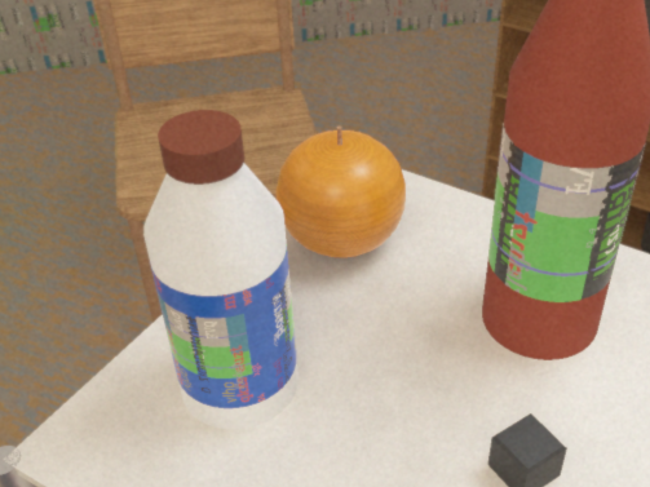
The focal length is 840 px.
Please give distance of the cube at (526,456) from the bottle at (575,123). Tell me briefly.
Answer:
Straight line: 5.3 in.
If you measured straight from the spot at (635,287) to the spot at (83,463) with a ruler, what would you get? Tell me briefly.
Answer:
Approximately 11.3 in.
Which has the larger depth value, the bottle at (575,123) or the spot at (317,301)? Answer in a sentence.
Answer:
The spot at (317,301) lies farther out.
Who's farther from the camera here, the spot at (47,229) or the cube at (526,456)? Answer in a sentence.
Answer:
The spot at (47,229) lies farther out.
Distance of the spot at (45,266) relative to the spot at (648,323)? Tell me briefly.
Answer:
Straight line: 81.6 in.
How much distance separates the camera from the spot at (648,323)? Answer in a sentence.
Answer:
It's roughly 16.5 in from the lens.
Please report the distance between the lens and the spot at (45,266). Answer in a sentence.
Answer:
Its depth is about 90.0 in.
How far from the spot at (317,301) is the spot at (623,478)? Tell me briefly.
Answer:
Roughly 6.9 in.
